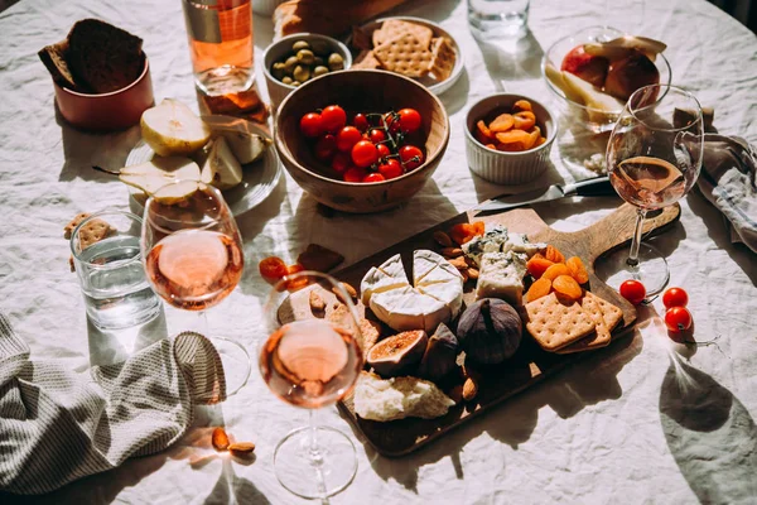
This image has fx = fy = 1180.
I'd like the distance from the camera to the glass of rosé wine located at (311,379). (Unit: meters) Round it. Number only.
0.91

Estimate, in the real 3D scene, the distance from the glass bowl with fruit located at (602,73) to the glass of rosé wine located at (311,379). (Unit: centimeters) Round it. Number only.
55

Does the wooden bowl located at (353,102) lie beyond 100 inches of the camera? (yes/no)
No.

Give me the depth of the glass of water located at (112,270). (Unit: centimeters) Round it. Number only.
109

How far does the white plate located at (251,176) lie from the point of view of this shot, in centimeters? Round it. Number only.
121

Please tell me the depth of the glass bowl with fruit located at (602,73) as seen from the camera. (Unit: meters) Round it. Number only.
1.28

